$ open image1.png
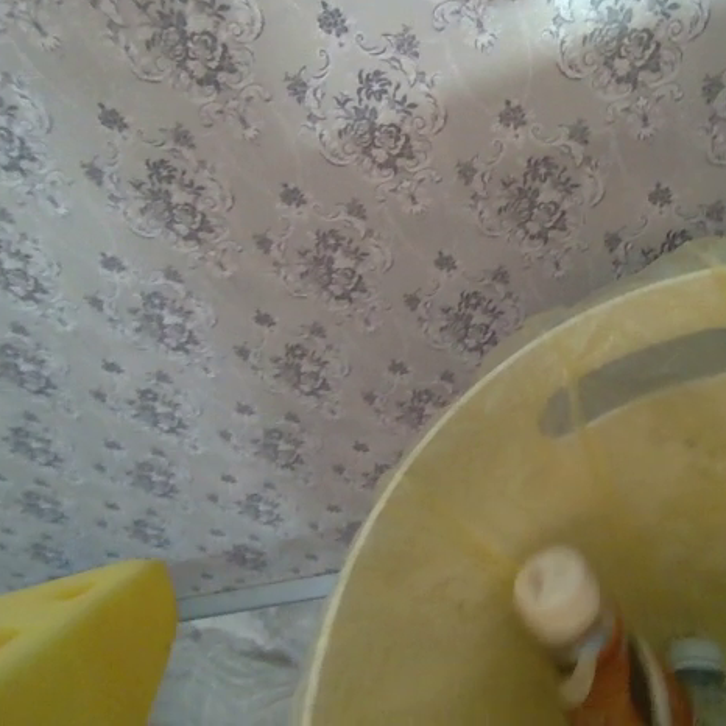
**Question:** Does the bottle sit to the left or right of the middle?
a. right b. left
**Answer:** a

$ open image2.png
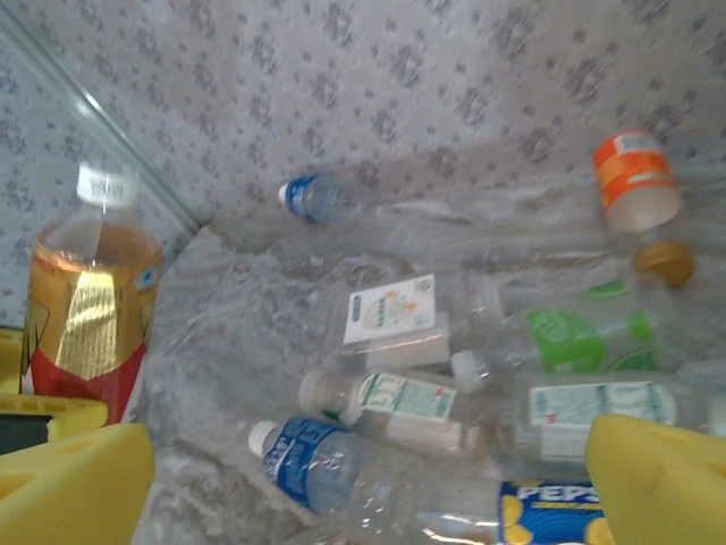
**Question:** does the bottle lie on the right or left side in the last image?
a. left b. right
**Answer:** a

